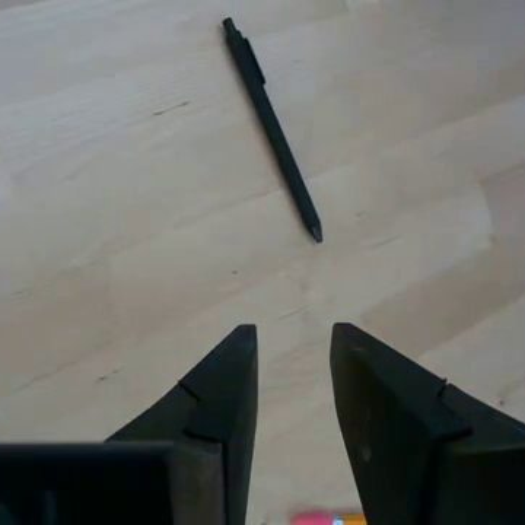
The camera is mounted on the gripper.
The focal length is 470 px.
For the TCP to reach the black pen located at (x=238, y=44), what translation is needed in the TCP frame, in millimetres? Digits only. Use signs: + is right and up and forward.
[-17, 84, 216]
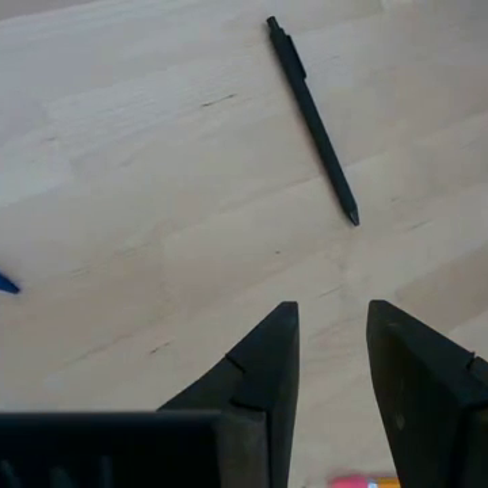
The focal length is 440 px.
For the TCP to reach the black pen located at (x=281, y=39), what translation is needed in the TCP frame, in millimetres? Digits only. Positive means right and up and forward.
[-17, 85, 216]
